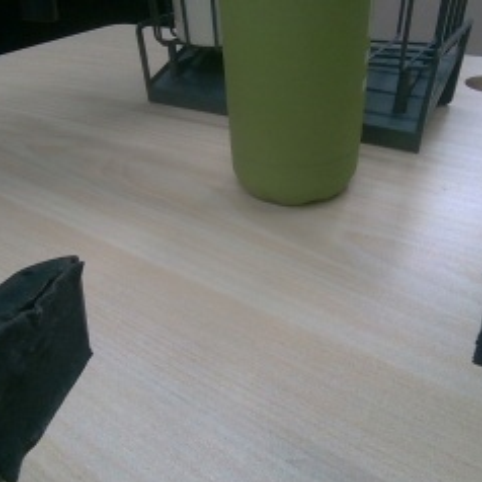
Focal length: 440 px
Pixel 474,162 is 0 cm above the table.
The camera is 13 cm above the table.
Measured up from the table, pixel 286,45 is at 8 cm.
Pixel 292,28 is 9 cm above the table.
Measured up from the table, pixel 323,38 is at 8 cm.
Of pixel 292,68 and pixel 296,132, pixel 292,68 is higher.
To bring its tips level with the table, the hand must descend 6 cm.
